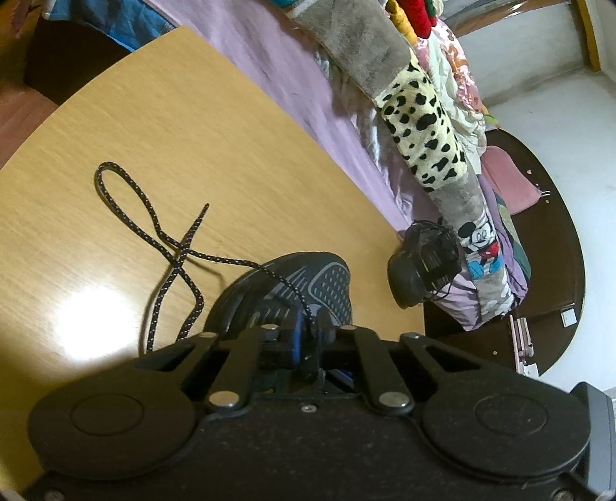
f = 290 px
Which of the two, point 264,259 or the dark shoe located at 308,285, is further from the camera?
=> Point 264,259, by depth.
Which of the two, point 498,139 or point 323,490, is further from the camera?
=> Point 498,139, by depth.
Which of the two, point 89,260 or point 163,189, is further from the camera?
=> Point 163,189, by depth.
